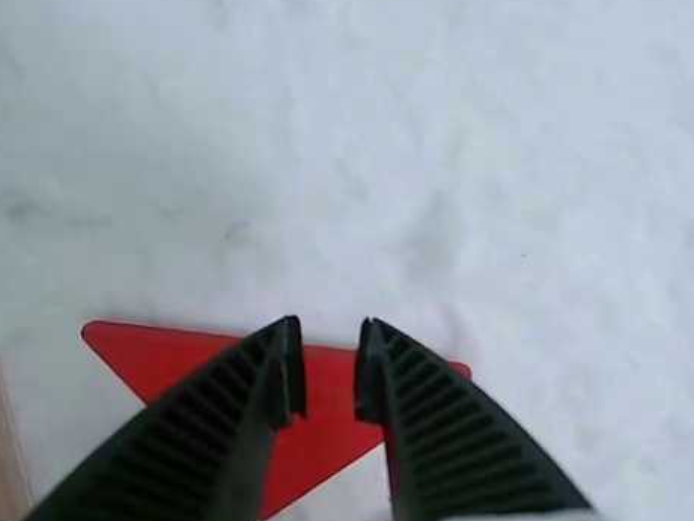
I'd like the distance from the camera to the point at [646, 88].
~14.5cm
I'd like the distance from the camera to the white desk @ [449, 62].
~14.6cm
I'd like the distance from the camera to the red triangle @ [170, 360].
~16.6cm
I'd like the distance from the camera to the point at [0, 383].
~18.2cm
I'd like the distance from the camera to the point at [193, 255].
~16.5cm
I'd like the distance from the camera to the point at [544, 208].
~15.5cm
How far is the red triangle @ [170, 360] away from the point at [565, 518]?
~10.9cm
